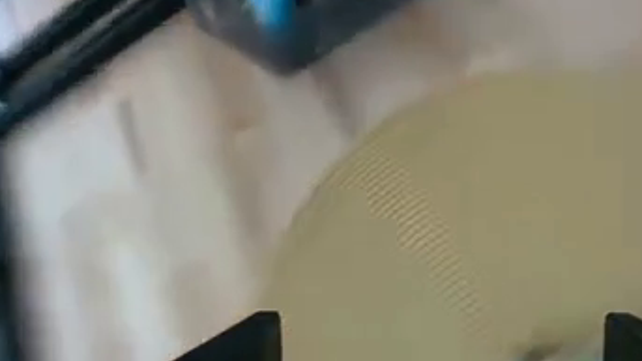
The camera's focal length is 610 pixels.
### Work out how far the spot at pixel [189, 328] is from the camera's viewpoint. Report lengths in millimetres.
Around 433 millimeters

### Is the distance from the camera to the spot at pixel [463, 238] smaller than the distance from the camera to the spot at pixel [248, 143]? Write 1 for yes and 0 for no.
1

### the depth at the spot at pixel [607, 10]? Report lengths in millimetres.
Around 379 millimeters

